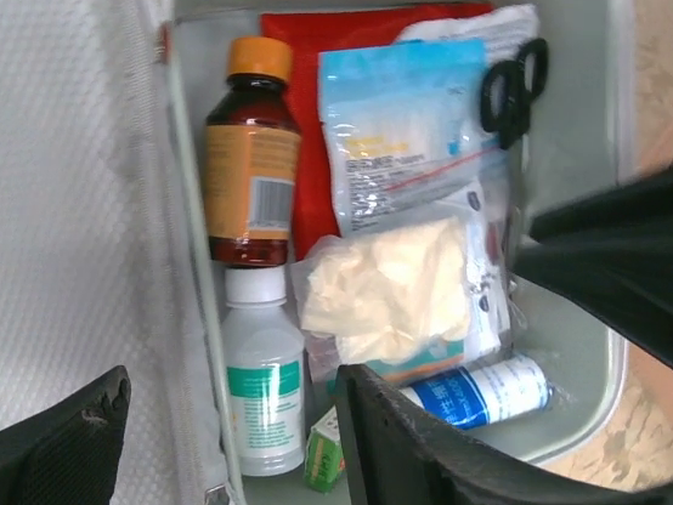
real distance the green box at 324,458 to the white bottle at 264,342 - 2.5in.
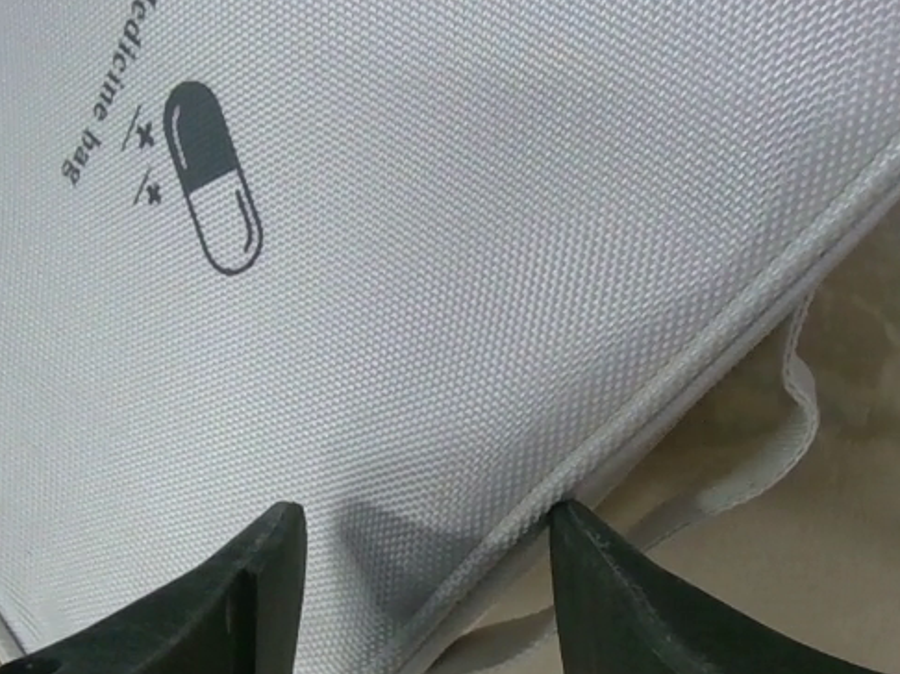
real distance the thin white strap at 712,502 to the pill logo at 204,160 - 5.9in.
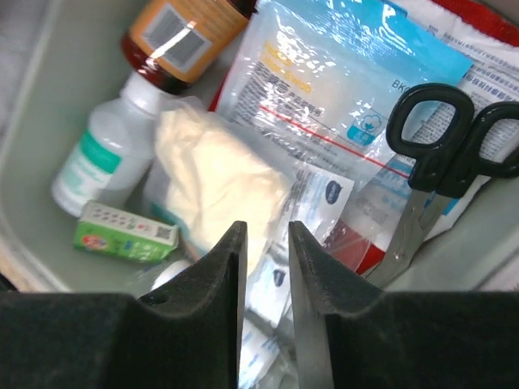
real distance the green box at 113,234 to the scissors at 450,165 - 7.2in.
